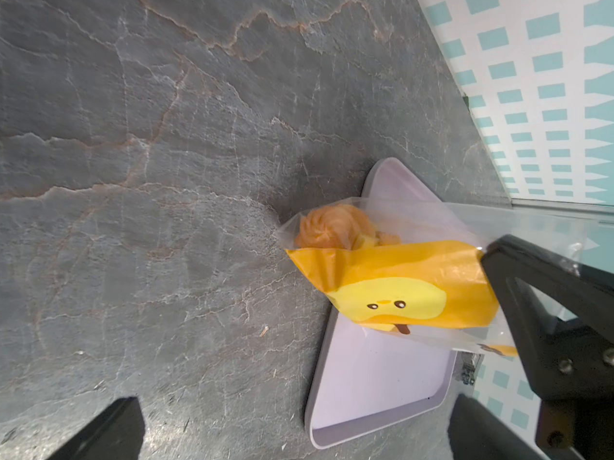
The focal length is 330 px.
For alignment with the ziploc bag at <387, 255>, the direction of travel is right.
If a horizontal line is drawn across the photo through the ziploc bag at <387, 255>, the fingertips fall below it.
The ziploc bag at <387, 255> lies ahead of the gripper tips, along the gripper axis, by 11.0 cm.
